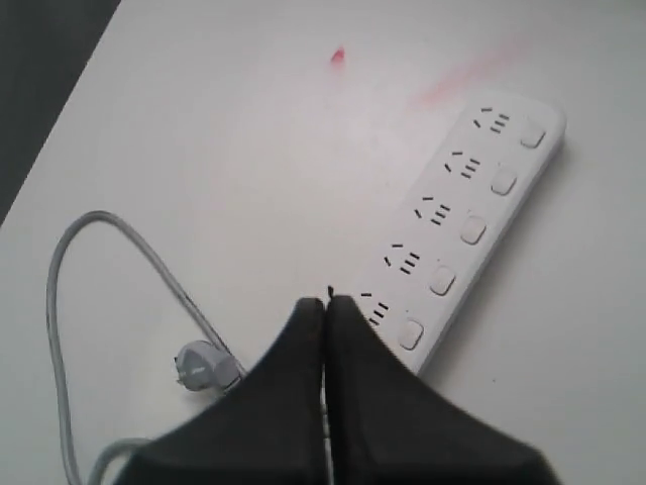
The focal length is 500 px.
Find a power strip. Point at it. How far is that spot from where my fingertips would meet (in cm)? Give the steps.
Where the fingertips would meet: at (328, 352), depth ≈ 12.0 cm
Power strip: at (464, 212), depth ≈ 34.5 cm
Ahead = object depth - fingertip depth = 34.5 - 12.0 = 22.5 cm
Right of the fingertips ≈ 9.8 cm
Down from the fingertips ≈ -3.7 cm
Total distance = sqrt(ahead^2 + right^2 + down^2) = sqrt(22.5^2 + 9.8^2 + (-3.7)^2) = 24.8 cm
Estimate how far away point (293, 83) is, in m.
0.471
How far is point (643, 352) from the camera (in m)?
0.315
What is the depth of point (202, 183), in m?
0.457
